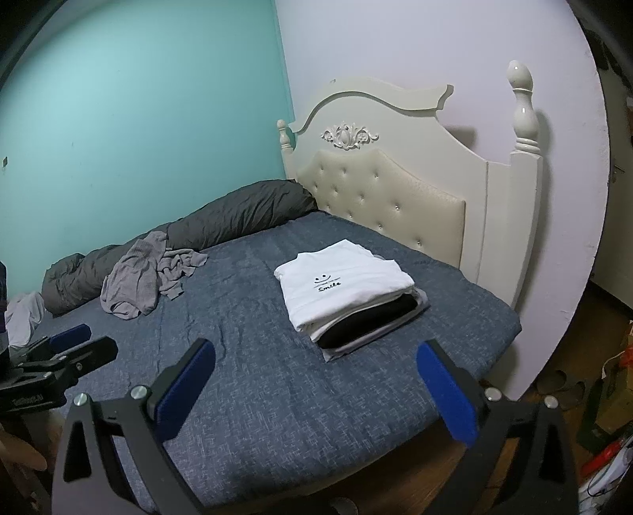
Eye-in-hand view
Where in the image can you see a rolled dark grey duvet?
(222, 222)
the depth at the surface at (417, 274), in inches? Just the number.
25.1
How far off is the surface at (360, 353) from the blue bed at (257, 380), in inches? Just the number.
8.6
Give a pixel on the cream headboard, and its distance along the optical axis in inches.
(396, 190), 28.0 in
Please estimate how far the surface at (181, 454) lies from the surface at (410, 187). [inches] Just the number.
34.5
